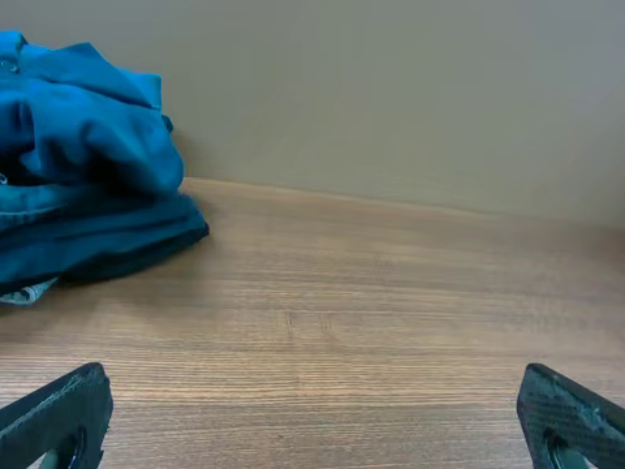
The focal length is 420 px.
[INFO] measured depth of the clothes located at (x=31, y=170) (m): 0.306
[INFO] the point at (x=78, y=404) distance from viewpoint (m): 0.084
[INFO] the point at (x=337, y=59) camera range (m): 0.533
[INFO] the point at (x=11, y=203) depth value (m): 0.289
[INFO] depth to the point at (x=281, y=167) (m): 0.608
